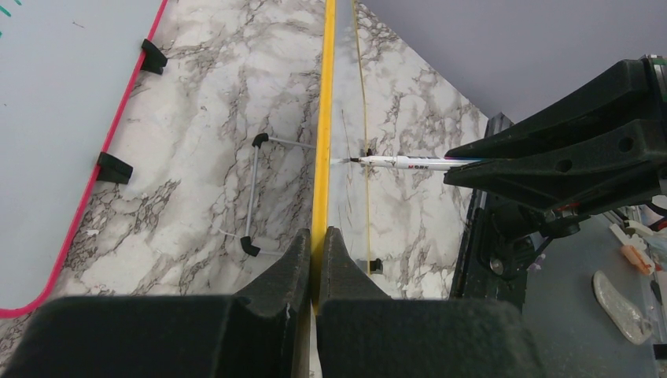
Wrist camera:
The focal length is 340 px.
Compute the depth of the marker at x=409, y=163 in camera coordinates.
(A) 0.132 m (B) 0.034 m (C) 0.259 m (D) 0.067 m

C

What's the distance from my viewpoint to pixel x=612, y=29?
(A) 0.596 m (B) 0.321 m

A

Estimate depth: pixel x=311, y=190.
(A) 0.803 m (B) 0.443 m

B

